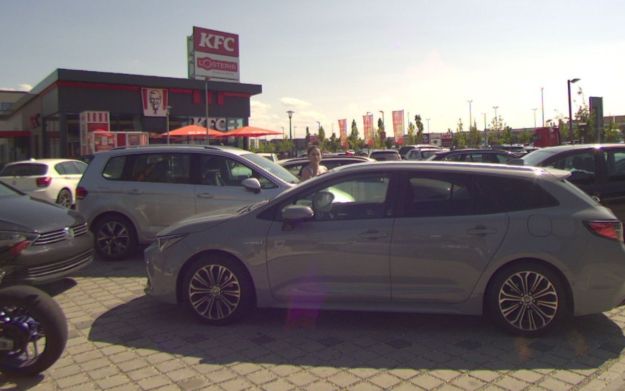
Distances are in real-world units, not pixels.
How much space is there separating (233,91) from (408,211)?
37.0 meters

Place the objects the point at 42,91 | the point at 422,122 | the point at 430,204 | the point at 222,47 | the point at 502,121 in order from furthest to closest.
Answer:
the point at 222,47 > the point at 422,122 > the point at 502,121 > the point at 42,91 > the point at 430,204

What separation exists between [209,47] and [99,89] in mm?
42371

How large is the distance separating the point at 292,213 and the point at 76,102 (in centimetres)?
3311

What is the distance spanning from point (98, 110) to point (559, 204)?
34487 millimetres

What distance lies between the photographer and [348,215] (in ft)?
19.5

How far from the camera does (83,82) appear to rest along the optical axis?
1306 inches

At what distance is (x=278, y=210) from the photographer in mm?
4535

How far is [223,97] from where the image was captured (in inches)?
1560

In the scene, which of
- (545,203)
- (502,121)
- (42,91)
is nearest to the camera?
(545,203)

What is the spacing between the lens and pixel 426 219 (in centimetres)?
572

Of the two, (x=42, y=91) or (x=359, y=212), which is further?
(x=42, y=91)

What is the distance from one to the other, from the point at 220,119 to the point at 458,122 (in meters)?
26.6

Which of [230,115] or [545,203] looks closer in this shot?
[545,203]

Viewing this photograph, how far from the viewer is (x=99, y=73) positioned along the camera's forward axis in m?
32.4

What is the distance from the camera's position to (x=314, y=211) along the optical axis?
16.1 ft

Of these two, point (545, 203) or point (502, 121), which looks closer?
point (545, 203)

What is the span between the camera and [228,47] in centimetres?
7600

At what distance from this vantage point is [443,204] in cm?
573

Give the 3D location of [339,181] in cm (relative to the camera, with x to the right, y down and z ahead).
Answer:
(25, -13, 461)

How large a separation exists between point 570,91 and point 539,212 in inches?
1407

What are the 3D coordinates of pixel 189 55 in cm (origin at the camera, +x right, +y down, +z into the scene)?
(-1926, -2119, 7758)

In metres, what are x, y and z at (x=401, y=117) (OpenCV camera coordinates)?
(11.14, -9.31, 61.43)
